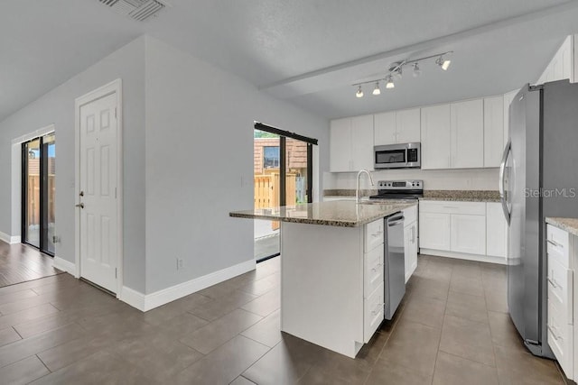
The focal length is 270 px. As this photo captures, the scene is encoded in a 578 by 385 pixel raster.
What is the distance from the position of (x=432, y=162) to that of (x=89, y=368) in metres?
4.78

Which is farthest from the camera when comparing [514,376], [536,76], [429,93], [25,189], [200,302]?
[25,189]

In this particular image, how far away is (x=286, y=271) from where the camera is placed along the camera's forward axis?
198 cm

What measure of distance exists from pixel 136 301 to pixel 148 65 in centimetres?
209

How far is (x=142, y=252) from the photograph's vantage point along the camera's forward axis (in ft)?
7.92

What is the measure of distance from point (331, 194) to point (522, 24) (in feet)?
12.6

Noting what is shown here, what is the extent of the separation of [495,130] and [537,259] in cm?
297

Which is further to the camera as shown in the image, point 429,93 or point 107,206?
point 429,93

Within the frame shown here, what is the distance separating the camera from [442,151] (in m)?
4.38

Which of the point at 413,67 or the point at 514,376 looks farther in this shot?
the point at 413,67

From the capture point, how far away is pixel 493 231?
3.87 meters

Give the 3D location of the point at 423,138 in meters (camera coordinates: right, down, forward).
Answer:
(2.22, -0.90, 4.54)

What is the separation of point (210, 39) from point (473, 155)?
398cm

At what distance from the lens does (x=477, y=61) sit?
2824 mm

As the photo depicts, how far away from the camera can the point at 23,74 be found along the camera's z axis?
3.23m

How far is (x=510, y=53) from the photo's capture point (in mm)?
2662

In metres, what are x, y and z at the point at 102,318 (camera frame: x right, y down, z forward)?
(-1.52, 1.03, 2.23)

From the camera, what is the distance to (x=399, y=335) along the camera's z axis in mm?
1994

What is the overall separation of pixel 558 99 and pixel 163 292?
3299 millimetres

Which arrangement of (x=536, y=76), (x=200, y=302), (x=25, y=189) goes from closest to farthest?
(x=200, y=302) → (x=536, y=76) → (x=25, y=189)

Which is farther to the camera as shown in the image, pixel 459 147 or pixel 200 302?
pixel 459 147

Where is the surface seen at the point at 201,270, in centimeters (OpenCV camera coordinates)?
(-92, 82, 288)

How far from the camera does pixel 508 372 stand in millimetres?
1597
